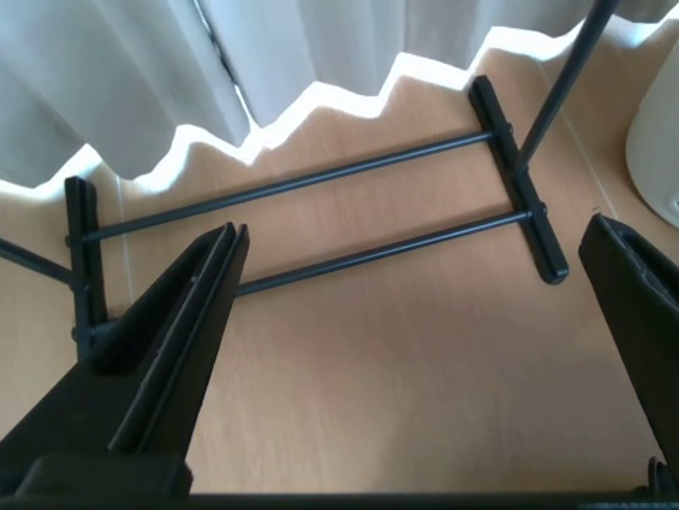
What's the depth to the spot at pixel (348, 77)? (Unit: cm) 82.4 centimeters.
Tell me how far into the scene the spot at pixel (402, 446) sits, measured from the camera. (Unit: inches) 26.7 inches.
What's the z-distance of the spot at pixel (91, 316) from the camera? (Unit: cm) 77.5 centimeters.
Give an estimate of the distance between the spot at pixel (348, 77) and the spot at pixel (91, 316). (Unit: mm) 583 millimeters.
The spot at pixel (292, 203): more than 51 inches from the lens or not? No.
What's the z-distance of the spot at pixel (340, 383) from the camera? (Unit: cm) 72.1 centimeters.
